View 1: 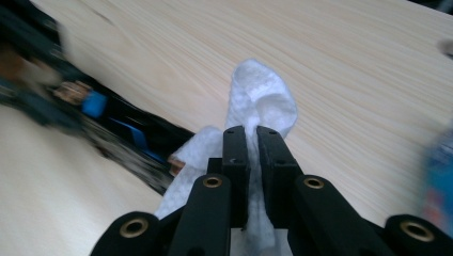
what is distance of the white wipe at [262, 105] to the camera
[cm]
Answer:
15.0 cm
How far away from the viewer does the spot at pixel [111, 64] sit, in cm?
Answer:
25.2 cm
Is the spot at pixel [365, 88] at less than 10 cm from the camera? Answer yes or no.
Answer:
No
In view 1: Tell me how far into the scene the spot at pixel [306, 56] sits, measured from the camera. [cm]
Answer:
26.4 cm
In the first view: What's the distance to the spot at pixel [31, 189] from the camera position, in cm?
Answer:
17.1 cm
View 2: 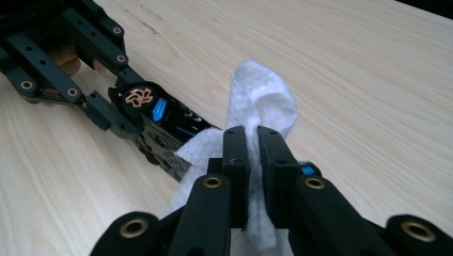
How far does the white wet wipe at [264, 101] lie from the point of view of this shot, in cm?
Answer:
15.2 cm
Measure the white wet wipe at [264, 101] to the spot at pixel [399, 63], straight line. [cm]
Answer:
22.4 cm
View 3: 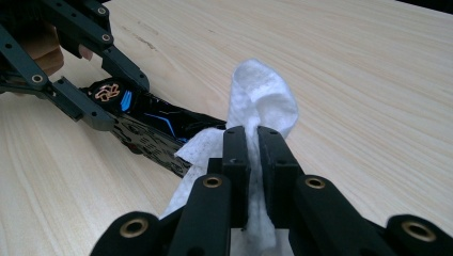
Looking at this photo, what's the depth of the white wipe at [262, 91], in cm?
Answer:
14.7 cm
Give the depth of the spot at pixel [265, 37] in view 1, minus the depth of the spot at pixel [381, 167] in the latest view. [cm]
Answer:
10.3 cm
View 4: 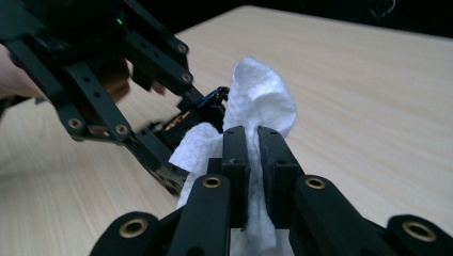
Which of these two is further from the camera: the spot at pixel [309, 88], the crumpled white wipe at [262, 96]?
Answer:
The spot at pixel [309, 88]
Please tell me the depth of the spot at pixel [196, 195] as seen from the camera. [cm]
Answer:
6.3 cm
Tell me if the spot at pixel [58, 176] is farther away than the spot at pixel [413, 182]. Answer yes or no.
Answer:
Yes
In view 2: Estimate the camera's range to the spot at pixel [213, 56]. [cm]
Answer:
27.6 cm
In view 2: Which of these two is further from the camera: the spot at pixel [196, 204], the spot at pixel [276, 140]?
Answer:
The spot at pixel [276, 140]
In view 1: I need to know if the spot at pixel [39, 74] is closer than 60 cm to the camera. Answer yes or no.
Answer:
Yes
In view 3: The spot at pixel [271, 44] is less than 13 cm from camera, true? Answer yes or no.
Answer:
No
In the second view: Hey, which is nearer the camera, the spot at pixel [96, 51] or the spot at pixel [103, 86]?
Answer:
The spot at pixel [96, 51]
